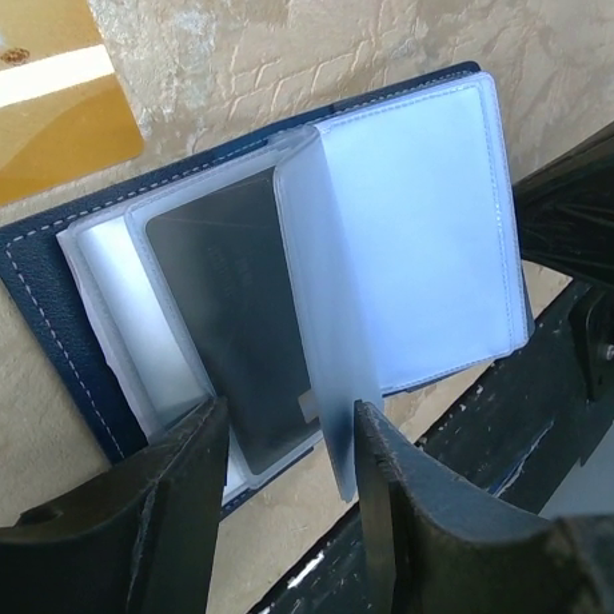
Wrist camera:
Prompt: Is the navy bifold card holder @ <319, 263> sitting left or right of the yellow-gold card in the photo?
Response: right

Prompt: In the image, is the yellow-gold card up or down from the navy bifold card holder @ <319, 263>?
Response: up

